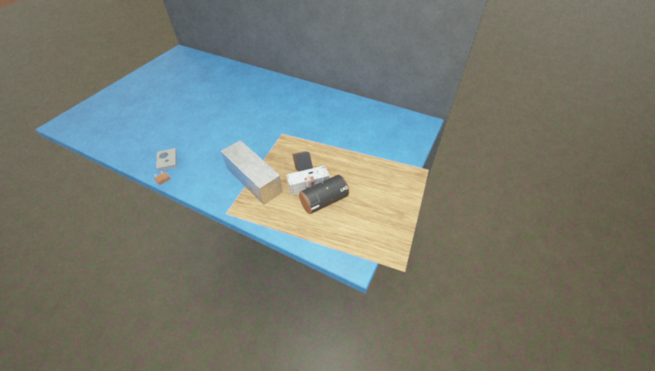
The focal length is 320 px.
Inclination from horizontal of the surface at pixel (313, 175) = 2°
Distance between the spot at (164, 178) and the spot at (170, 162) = 6.6cm
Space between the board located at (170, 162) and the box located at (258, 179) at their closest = 15.3cm
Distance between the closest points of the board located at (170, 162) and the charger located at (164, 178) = 1.1cm
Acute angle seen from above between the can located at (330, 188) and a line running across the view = 31°
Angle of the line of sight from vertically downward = 41°
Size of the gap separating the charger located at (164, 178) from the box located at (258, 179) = 16.1cm
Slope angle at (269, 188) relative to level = 90°
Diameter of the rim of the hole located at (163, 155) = 2.7cm
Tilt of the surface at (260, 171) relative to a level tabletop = 0°
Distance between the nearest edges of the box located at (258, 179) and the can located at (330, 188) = 6.1cm
